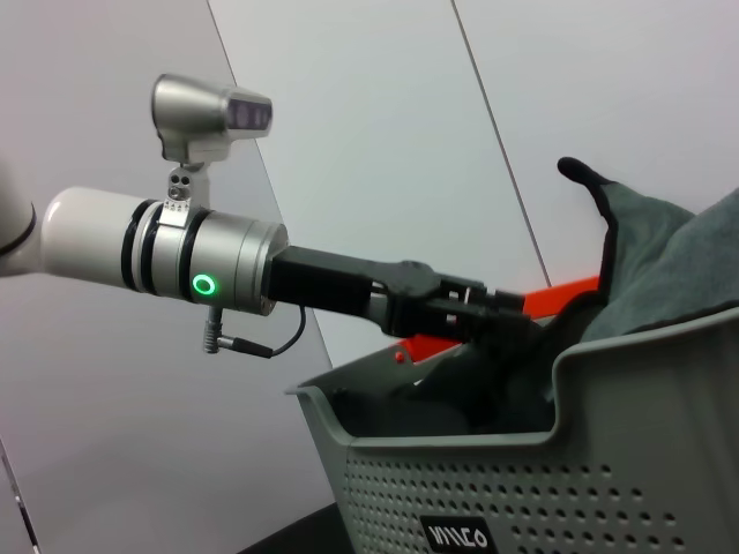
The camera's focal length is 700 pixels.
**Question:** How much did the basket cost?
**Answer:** Can't tell from the photo.

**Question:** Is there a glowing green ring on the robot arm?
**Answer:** Yes, there is.

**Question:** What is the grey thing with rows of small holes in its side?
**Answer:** It is a plastic basket with a dark label on its side.

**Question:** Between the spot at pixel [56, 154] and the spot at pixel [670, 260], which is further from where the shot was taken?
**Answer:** the spot at pixel [56, 154]

